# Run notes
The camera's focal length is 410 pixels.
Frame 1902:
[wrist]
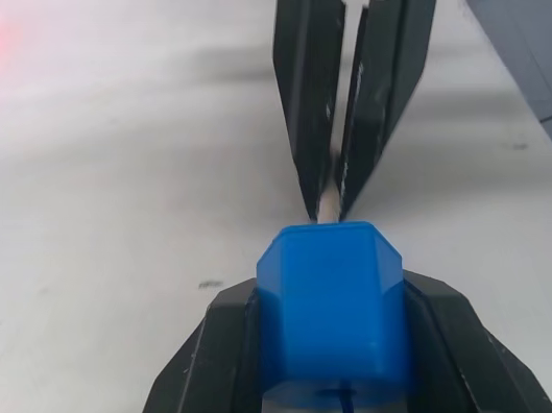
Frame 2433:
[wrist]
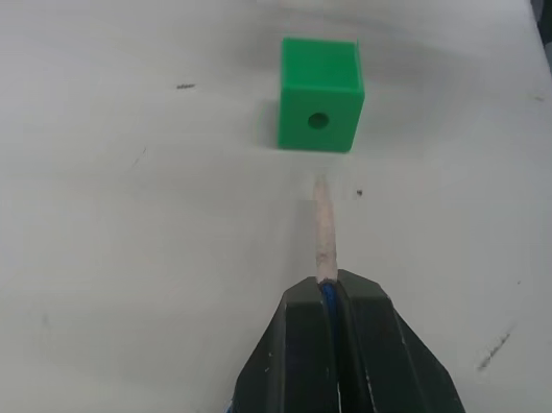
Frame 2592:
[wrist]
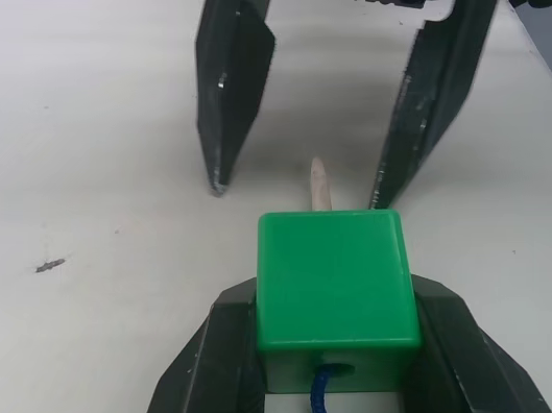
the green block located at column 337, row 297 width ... 2.9 cm
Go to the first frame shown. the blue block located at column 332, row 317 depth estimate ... 7.3 cm
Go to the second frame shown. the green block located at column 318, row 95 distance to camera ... 13.6 cm
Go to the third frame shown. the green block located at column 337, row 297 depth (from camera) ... 7.4 cm
